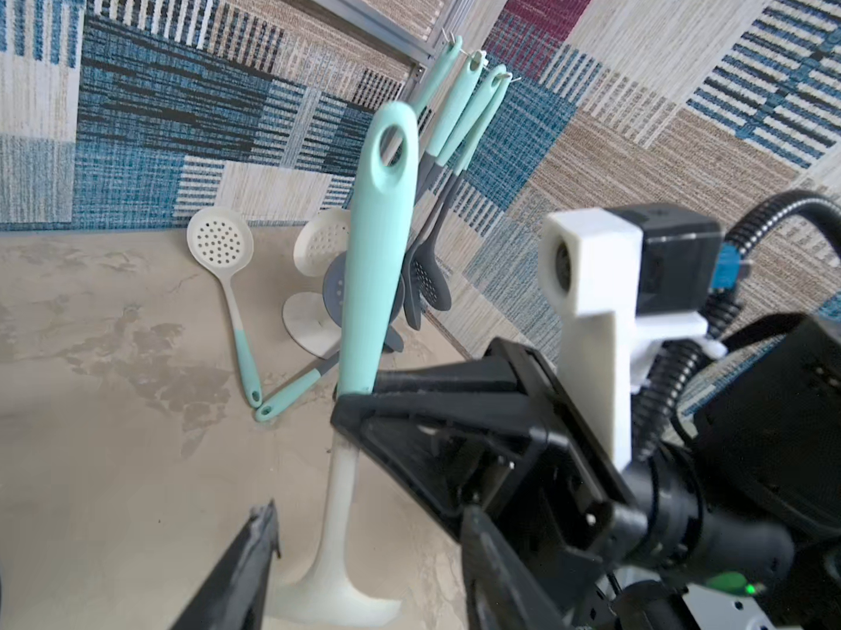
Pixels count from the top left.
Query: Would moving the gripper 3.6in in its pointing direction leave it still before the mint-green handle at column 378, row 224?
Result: No.
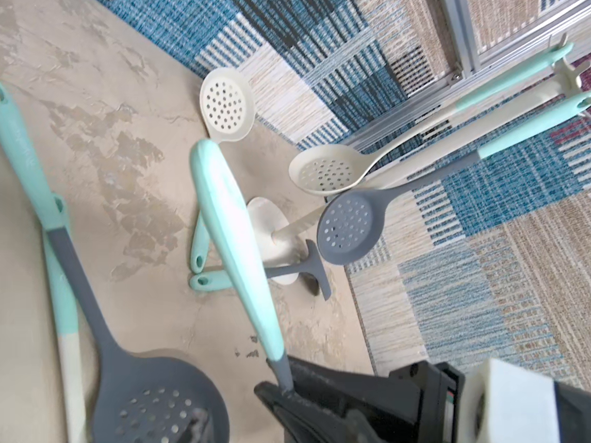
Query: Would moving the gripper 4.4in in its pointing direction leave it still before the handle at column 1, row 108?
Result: Yes.
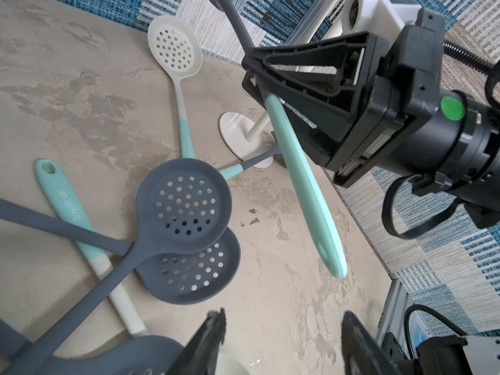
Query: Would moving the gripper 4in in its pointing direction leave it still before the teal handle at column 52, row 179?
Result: Yes.
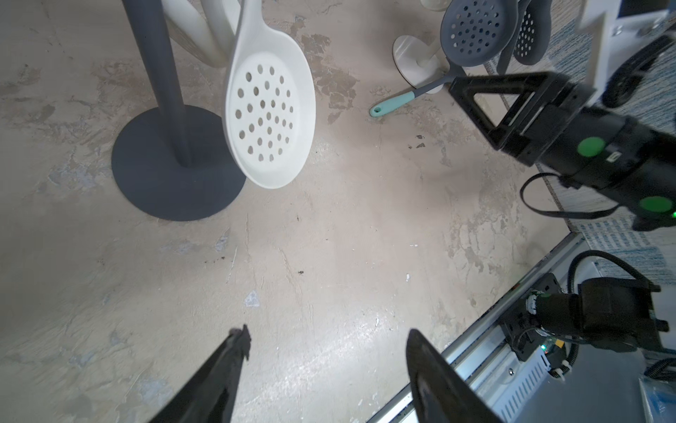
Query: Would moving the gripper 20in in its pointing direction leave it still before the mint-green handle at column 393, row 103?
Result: No.
